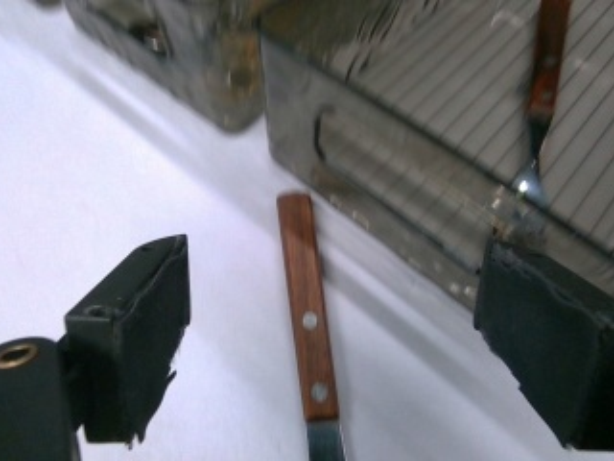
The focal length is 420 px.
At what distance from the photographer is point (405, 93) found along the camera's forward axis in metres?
0.230

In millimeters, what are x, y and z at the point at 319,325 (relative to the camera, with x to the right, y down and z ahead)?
(5, 37, 164)

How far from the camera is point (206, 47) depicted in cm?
17.4

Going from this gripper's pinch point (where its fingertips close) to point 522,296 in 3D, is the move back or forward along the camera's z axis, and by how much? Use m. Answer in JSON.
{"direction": "back", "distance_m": 0.032}

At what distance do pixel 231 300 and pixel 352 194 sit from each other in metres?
0.067

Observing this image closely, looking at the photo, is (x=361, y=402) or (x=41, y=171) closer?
(x=361, y=402)

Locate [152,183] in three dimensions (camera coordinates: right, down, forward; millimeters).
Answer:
(-77, -23, 205)

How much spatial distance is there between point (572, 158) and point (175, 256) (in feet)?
0.677

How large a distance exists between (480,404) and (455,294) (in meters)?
0.041

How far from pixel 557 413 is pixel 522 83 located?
0.212 meters

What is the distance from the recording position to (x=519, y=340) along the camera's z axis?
8.3cm

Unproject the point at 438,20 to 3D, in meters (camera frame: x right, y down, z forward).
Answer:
(0.080, -0.129, 0.257)

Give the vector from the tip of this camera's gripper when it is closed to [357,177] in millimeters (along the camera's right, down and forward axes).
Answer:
(15, -27, 47)

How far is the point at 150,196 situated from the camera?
201 millimetres

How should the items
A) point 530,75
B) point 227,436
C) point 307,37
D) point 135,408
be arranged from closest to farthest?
point 135,408 < point 227,436 < point 307,37 < point 530,75

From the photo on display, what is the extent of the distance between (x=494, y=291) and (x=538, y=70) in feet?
0.618

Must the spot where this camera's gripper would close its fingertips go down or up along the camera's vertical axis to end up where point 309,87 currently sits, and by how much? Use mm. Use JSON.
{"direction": "up", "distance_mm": 56}

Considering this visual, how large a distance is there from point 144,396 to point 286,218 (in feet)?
0.395

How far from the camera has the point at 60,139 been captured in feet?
0.718

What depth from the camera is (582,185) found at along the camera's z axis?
20.4 cm

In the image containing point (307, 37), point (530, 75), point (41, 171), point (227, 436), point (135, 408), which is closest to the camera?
point (135, 408)

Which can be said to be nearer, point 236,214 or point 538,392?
point 538,392

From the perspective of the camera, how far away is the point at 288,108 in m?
0.162

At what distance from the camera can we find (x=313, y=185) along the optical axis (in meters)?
0.194

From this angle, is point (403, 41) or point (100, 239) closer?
point (100, 239)

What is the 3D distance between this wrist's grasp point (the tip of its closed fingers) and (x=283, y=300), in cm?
6.9

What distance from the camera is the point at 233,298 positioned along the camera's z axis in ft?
0.581
